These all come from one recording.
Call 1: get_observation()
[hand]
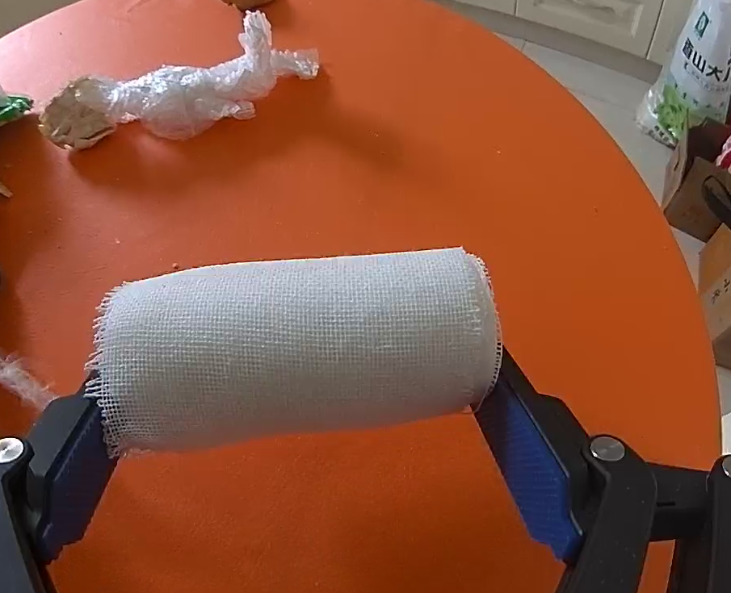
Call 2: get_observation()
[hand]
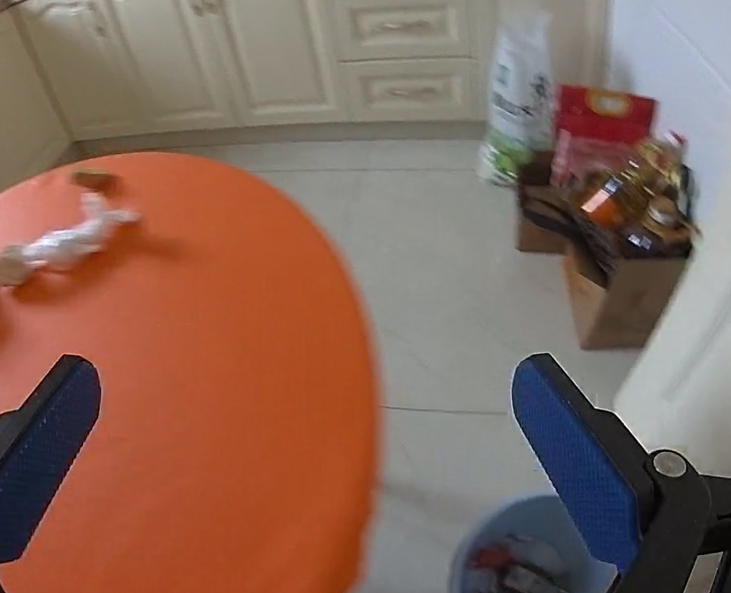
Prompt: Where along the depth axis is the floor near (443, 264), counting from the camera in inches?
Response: 50.4

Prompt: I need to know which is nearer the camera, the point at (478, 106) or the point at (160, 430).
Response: point at (160, 430)

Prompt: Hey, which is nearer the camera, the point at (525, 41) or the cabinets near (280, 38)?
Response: point at (525, 41)

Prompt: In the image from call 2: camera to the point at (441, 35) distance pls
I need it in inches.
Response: 51.1

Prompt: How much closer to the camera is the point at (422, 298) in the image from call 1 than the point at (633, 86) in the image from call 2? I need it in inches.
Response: 38.8

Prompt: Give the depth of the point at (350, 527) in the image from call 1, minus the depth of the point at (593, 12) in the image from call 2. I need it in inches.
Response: -40.2

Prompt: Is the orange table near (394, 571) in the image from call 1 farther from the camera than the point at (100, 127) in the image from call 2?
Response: no

